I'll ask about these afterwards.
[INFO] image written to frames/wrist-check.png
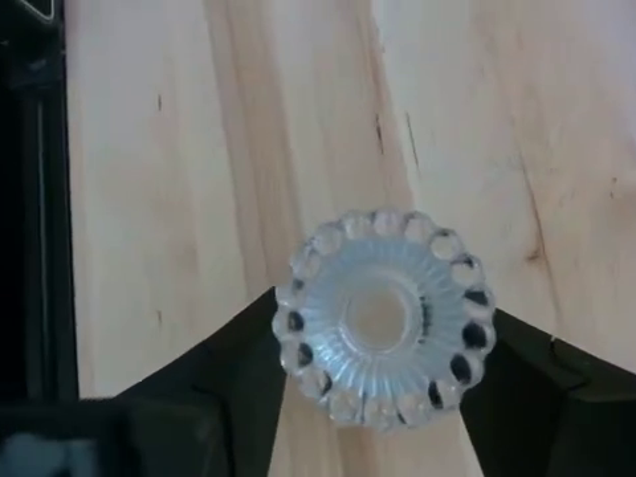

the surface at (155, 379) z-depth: 2.5 inches
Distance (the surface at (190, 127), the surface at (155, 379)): 5.7 inches
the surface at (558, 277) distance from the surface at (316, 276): 4.6 inches
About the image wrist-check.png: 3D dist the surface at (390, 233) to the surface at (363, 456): 4.3 inches
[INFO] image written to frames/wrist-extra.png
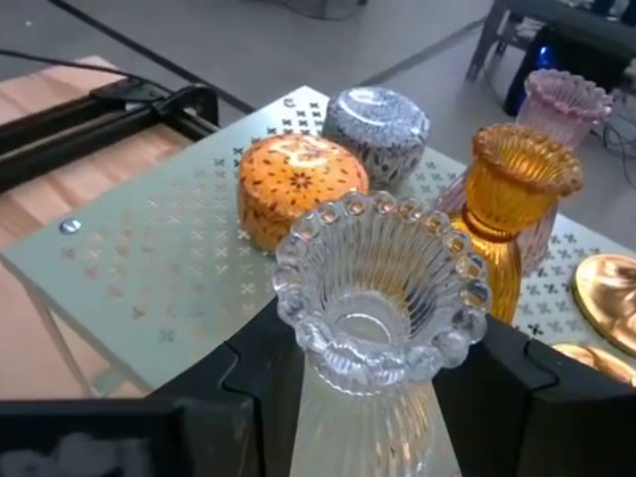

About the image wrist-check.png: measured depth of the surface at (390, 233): 3.2 inches
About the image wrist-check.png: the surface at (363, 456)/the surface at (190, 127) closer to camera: The surface at (363, 456)
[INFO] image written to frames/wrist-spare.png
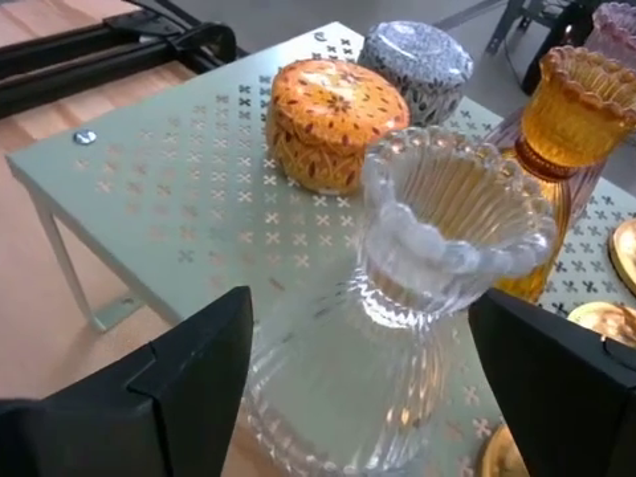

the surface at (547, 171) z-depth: 5.9 inches
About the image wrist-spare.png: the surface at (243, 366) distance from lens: 3.8 inches
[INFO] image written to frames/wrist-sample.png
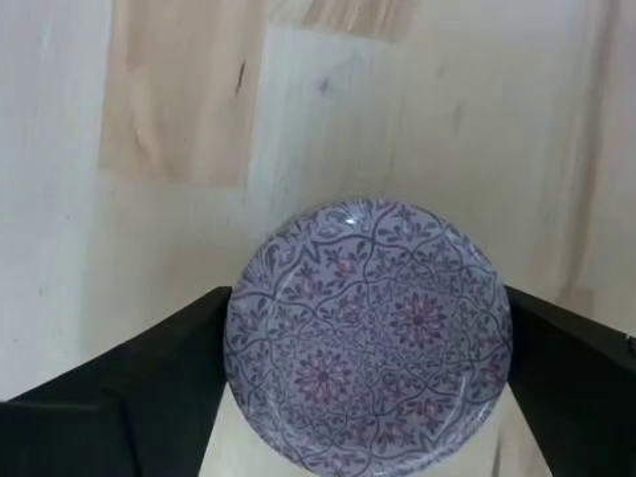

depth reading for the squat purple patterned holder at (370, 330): 3.5 inches
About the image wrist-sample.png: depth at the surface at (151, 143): 4.9 inches
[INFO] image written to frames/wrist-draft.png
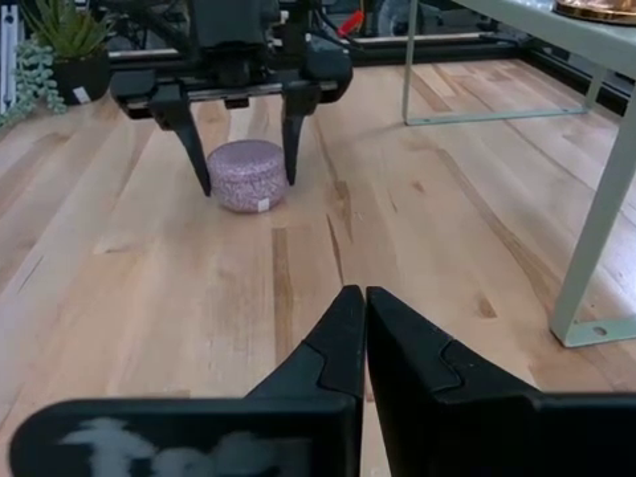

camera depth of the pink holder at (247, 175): 12.9 inches
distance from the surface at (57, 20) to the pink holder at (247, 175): 15.2 inches
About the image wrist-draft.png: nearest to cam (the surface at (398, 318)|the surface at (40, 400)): The surface at (398, 318)
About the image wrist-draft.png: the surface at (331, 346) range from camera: 2.9 inches
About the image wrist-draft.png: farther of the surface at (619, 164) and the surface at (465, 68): The surface at (465, 68)
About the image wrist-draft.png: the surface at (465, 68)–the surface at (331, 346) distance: 26.7 inches
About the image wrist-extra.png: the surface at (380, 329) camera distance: 3.8 inches
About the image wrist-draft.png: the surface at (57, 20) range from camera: 20.5 inches
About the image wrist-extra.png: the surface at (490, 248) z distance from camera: 6.7 inches
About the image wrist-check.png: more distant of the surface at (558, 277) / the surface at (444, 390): The surface at (558, 277)
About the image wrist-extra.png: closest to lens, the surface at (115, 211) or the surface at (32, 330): The surface at (115, 211)
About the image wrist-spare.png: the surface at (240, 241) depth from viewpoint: 6.8 inches
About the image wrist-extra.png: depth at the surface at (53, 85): 21.5 inches
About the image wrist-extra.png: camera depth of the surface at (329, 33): 121.5 inches
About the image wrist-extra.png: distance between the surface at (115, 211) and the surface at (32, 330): 6.9 inches
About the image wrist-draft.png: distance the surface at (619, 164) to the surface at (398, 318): 6.0 inches
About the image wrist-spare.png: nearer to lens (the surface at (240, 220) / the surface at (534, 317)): The surface at (534, 317)
